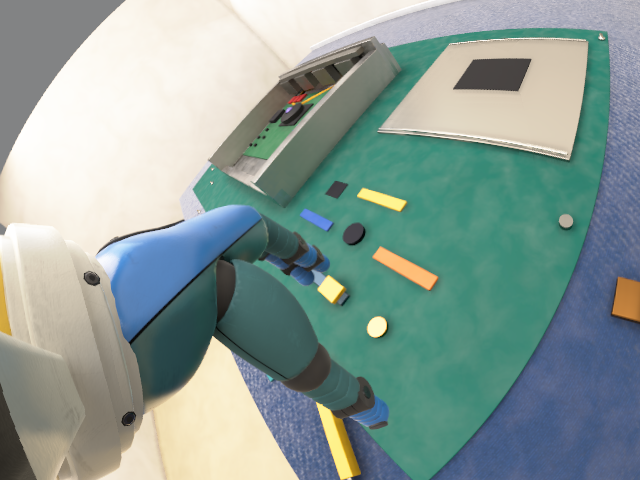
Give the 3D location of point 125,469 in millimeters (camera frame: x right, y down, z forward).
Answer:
(-1478, 1743, 1220)

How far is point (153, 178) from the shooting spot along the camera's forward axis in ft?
8.161

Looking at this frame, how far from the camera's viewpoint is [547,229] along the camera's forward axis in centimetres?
29.8

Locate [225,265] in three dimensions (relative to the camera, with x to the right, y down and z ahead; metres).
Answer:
(-0.030, 0.008, 0.086)

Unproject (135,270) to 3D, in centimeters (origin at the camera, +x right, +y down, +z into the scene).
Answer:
(-4.4, 0.7, 5.6)

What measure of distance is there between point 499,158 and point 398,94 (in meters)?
0.449

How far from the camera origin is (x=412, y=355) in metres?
0.344

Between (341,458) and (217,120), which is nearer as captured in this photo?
(341,458)

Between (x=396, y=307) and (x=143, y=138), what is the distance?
9.534 ft

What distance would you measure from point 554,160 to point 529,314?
0.860 feet

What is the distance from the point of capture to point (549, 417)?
18.8cm

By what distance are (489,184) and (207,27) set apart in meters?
3.152

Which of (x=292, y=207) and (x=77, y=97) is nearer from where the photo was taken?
(x=292, y=207)

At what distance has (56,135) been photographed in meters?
1.742

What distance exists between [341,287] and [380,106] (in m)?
0.584

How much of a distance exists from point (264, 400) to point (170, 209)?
2764 millimetres

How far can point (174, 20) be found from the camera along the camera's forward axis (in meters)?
1.961

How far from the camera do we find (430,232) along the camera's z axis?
433mm

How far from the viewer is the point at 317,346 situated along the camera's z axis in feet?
0.323

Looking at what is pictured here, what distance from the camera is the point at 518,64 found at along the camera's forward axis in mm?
461

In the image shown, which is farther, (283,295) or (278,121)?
(278,121)

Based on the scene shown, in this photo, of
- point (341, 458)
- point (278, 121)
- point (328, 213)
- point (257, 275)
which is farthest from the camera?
point (278, 121)

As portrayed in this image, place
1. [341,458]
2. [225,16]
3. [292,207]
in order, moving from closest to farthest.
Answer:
[341,458]
[292,207]
[225,16]
